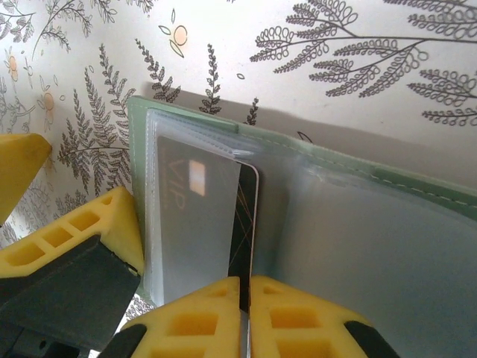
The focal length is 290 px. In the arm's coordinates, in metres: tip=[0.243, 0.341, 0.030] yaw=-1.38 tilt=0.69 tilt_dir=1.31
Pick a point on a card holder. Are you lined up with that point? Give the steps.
Card holder: at (375, 238)
Where the gripper would land if it went straight down: (266, 273)
Gap right in the image ≈ 0.035 m
Gap up in the image ≈ 0.021 m
Image right, in the arm's axes = (cos(yaw), sin(yaw)) = (cos(-1.38), sin(-1.38)) = (0.190, -0.982)
Image up, in the arm's axes = (-sin(yaw), cos(yaw)) = (0.982, 0.190)
Move = gap right × image right + gap up × image up = 0.035 × (0.190, -0.982) + 0.021 × (0.982, 0.190) = (0.027, -0.030) m
Goal = tip + move = (0.243, 0.341) + (0.027, -0.030) = (0.270, 0.311) m
Distance to move = √(0.027² + (-0.030)²) = 0.040 m
Lined up (within 0.02 m)? 0.040 ≥ 0.02, so no
